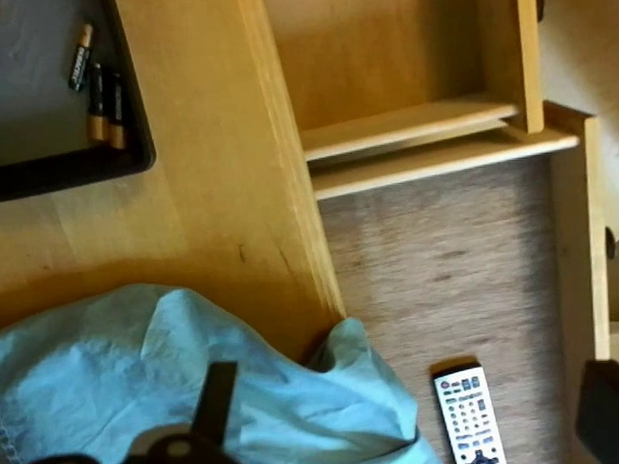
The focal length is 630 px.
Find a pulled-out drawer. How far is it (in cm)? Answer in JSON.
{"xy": [455, 245], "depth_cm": 60.2}
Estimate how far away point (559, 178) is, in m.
0.548
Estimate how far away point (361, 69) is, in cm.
57.4
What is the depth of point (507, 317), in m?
0.631
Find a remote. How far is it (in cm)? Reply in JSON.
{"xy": [475, 440], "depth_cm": 67.4}
